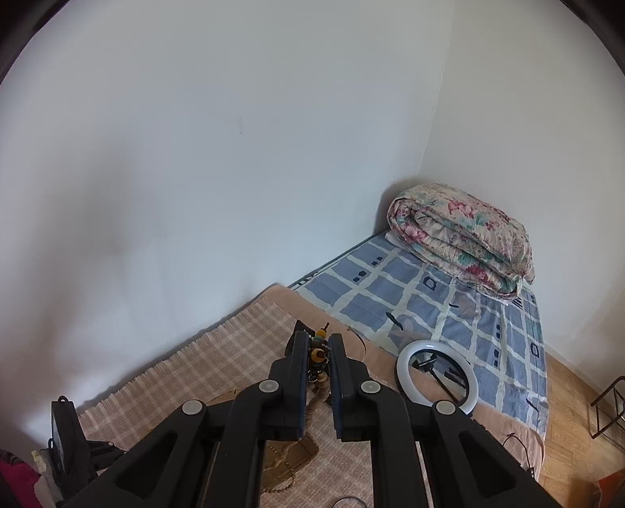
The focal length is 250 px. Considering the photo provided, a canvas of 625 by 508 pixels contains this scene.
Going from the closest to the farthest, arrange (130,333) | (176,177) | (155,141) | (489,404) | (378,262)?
(155,141), (176,177), (130,333), (489,404), (378,262)

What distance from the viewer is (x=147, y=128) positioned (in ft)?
0.829

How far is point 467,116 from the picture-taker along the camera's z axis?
1.043 metres

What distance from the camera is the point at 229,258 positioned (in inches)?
20.18

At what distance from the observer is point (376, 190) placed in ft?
3.167

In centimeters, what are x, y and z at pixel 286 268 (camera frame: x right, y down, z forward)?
(-7.6, 4.2, 70.6)

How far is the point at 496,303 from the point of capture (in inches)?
34.06

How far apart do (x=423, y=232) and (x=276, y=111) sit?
82.4 cm

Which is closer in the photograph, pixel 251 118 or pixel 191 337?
pixel 251 118

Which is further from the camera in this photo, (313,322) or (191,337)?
(313,322)

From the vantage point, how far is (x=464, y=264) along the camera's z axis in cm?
93.2

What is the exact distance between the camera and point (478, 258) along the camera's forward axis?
34.81 inches

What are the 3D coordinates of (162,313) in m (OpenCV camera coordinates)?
(-0.297, 0.112, 0.413)

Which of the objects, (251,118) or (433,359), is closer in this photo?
(251,118)

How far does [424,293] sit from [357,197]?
0.428 m

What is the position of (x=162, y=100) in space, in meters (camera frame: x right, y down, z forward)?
(-0.207, -0.219, 0.247)

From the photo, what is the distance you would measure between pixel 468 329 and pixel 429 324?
0.177 meters

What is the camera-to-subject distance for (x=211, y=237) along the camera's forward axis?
1.463 ft

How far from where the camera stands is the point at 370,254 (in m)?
1.019

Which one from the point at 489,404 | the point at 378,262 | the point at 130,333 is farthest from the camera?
the point at 378,262

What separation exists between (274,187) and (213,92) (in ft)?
0.840

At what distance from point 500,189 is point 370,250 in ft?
2.939

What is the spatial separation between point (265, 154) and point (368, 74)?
16.56 inches
